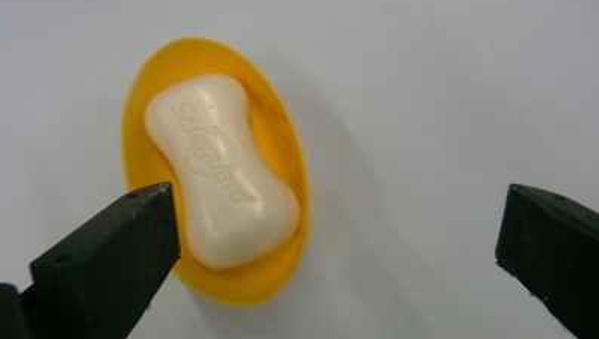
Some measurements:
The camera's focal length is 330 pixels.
[request] i need the depth for the oval orange soap dish at (287,149)
Roughly is fine.
[reply] 0.16 metres
[request] i need the depth for pixel (148,6)
Roughly is fine.
[reply] 0.24 metres
[request] i need the depth for pixel (482,67)
Roughly is fine.
[reply] 0.23 metres
[request] i need the depth for pixel (451,253)
Roughly is fine.
[reply] 0.19 metres
[request] i need the depth for pixel (104,44)
Roughly is fine.
[reply] 0.23 metres
[request] i need the depth for pixel (500,100)
Roughly is fine.
[reply] 0.22 metres
